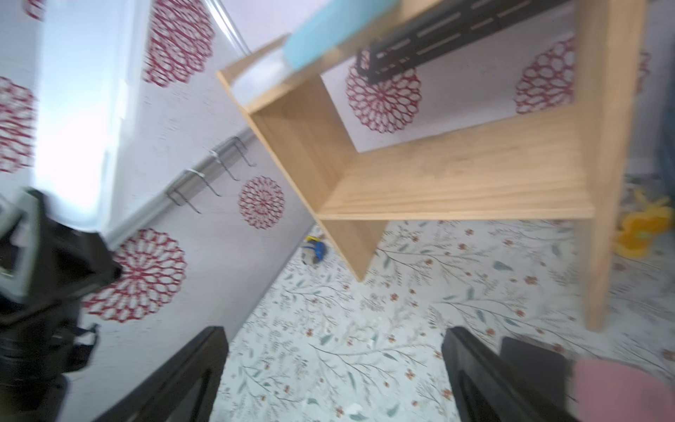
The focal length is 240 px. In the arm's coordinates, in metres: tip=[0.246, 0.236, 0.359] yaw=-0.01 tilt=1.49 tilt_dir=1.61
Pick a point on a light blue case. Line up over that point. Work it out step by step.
Light blue case: at (343, 18)
Spot straight below the gripper: below the picture
Offset right in the picture ≈ 0.056 m
Offset up in the picture ≈ 0.128 m
Picture right, in the arm's axes = (cos(yaw), sin(yaw)) = (cos(-0.01), sin(-0.01)) = (1.000, -0.010)
Picture up, in the arm's axes = (-sin(yaw), cos(yaw)) = (0.010, 1.000)
Move = offset right * picture right + offset up * picture up = 0.056 * (1.000, -0.010) + 0.128 * (0.010, 1.000) = (0.057, 0.127) m
Goal = tip + move = (0.246, 0.236) + (0.057, 0.127) = (0.303, 0.363) m
Length of the move = sqrt(0.057^2 + 0.127^2) = 0.139 m
Lined up before the move (within 0.02 m)? 0.139 >= 0.02, so no
